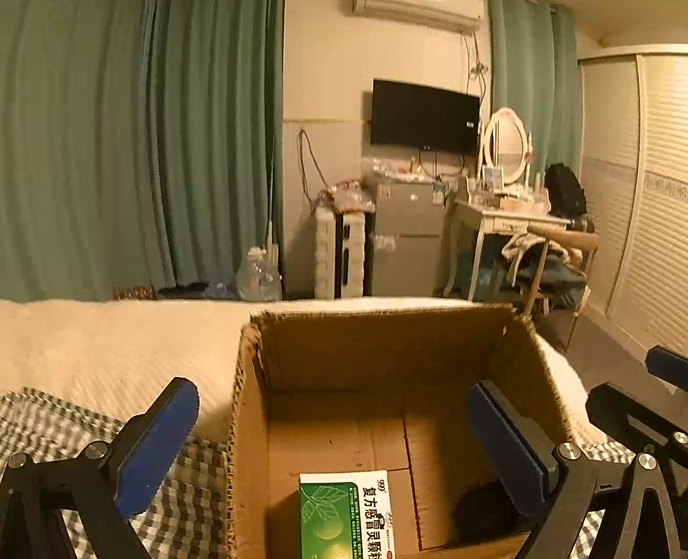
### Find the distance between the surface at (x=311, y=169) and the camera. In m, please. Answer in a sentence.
Its depth is about 1.92 metres.

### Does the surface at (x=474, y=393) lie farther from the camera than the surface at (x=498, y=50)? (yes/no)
No.

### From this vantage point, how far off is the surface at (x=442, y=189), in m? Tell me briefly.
Around 1.68 metres.

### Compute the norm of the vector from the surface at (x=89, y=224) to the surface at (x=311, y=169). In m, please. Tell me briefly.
Straight line: 1.31 metres.

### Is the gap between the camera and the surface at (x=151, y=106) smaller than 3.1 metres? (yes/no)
Yes.

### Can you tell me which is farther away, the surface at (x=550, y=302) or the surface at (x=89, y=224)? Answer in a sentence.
That's the surface at (x=550, y=302).

